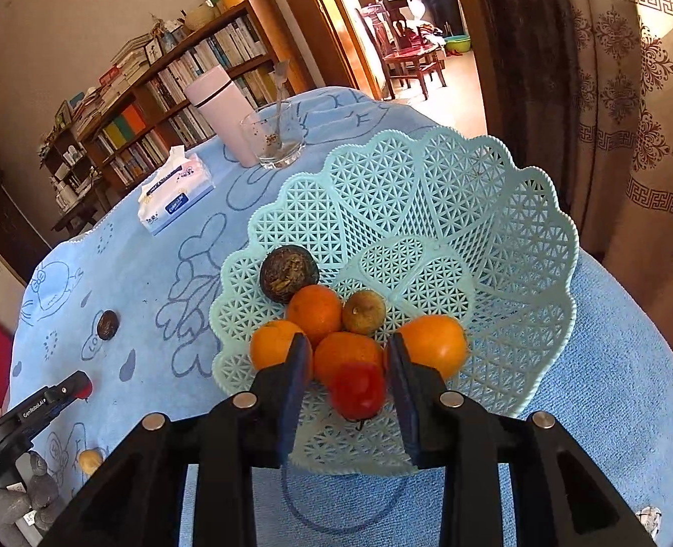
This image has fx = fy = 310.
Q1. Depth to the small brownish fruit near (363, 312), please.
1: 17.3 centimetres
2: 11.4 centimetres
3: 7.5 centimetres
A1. 1

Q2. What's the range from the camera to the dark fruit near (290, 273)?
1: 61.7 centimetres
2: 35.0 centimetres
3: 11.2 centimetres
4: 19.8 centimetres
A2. 4

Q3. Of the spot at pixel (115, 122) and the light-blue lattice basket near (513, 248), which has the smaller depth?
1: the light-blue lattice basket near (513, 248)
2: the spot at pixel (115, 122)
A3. 1

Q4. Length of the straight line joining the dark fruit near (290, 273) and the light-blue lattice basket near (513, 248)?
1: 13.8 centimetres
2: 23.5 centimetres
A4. 1

